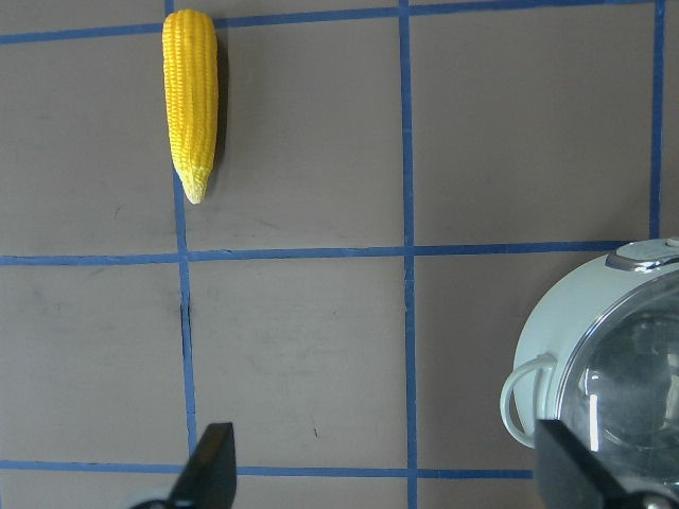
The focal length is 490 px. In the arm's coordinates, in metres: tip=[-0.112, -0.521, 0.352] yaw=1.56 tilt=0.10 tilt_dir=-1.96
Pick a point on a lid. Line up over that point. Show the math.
Lid: pixel (619, 391)
Where the gripper would land: (386, 288)
Offset right in the image: about 0.206 m
Offset up in the image: about -0.082 m
Image right, in the arm's axes = (cos(yaw), sin(yaw)) = (cos(1.56), sin(1.56)) = (0.011, 1.000)
Image up, in the arm's axes = (-sin(yaw), cos(yaw)) = (-1.000, 0.011)
Move = offset right * image right + offset up * image up = 0.206 * (0.011, 1.000) + (-0.082) * (-1.000, 0.011) = (0.084, 0.205) m
New position = tip + move = (-0.112, -0.521) + (0.084, 0.205) = (-0.028, -0.316) m
Distance to move = sqrt(0.084^2 + 0.205^2) = 0.222 m
Already lined up (within 0.02 m)? 0.222 >= 0.02, so no
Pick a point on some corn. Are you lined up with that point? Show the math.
Corn: pixel (189, 37)
Where the gripper would land: (386, 288)
Offset right in the image: about -0.185 m
Offset up in the image: about 0.244 m
Image right, in the arm's axes = (cos(yaw), sin(yaw)) = (cos(1.56), sin(1.56)) = (0.011, 1.000)
Image up, in the arm's axes = (-sin(yaw), cos(yaw)) = (-1.000, 0.011)
Move = offset right * image right + offset up * image up = -0.185 * (0.011, 1.000) + 0.244 * (-1.000, 0.011) = (-0.246, -0.182) m
New position = tip + move = (-0.112, -0.521) + (-0.246, -0.182) = (-0.358, -0.703) m
Distance to move = sqrt((-0.246)^2 + (-0.182)^2) = 0.306 m
Lined up (within 0.02 m)? 0.306 >= 0.02, so no
